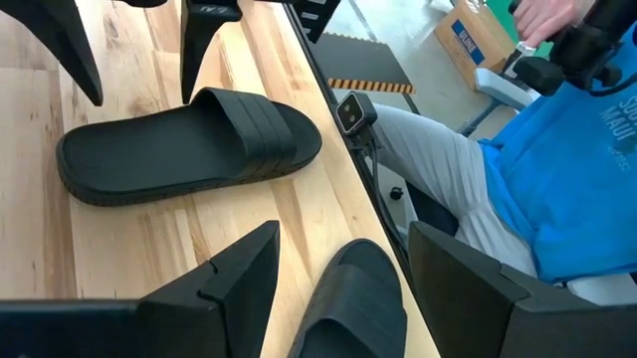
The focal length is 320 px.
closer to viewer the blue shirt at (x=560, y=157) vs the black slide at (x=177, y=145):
black slide
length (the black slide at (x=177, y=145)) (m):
0.249
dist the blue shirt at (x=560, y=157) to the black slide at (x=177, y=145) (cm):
65.9
